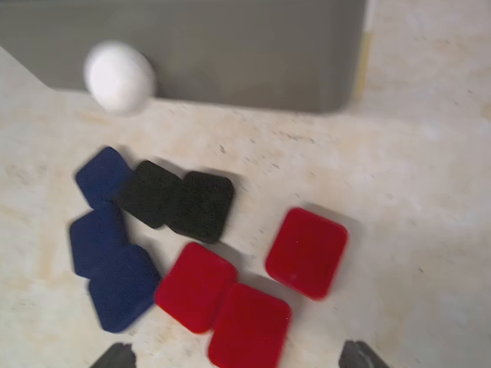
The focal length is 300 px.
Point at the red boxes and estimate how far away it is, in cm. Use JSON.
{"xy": [195, 286], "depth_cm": 24.0}
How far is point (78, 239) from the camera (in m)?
0.290
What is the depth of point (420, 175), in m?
0.250
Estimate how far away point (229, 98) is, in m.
0.135
